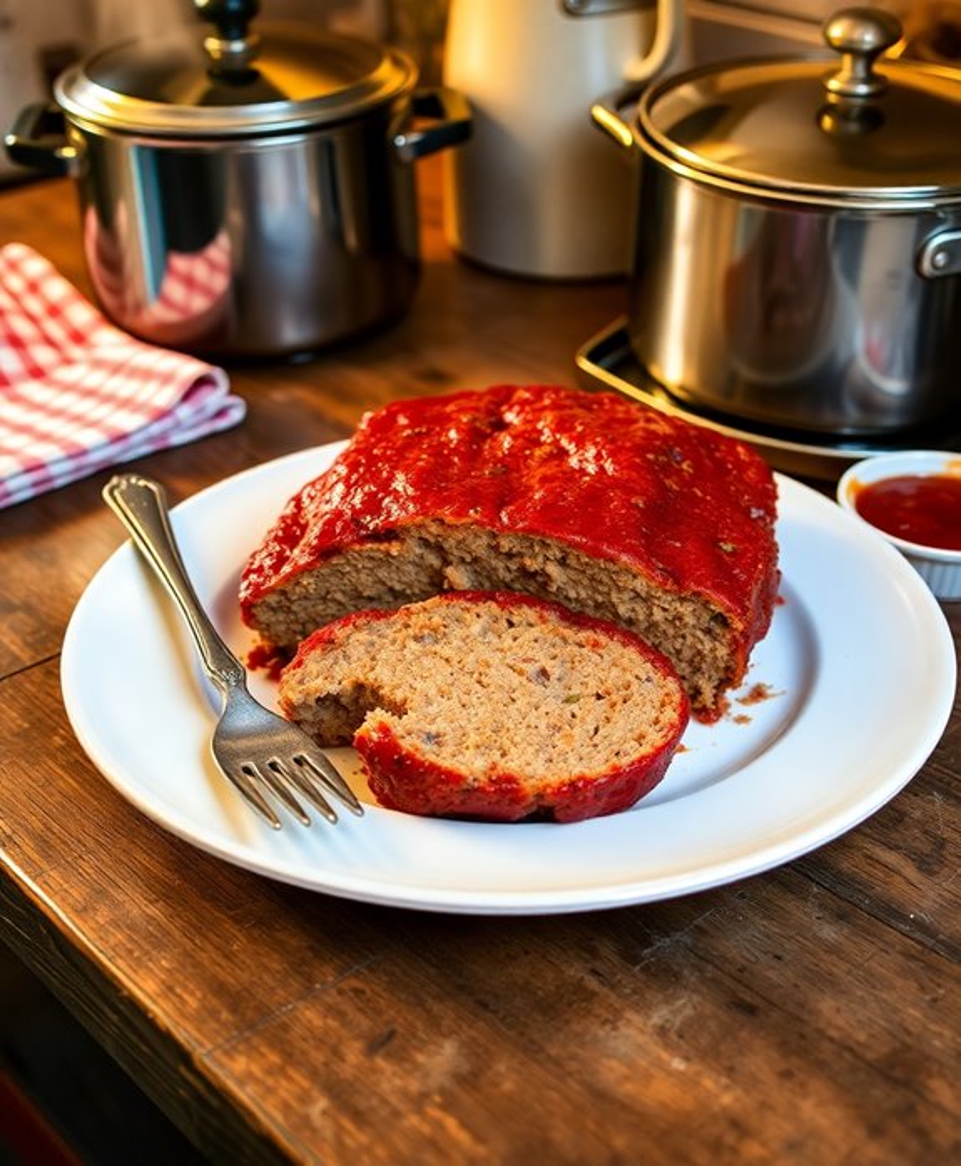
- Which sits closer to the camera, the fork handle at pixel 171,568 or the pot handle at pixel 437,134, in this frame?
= fork handle
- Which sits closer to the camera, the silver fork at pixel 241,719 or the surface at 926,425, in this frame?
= silver fork at pixel 241,719
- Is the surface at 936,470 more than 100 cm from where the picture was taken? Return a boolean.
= False
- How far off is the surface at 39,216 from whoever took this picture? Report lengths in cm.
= 108.8
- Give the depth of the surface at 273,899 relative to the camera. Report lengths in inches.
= 25.7
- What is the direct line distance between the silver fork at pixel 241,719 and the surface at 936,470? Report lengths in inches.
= 11.2
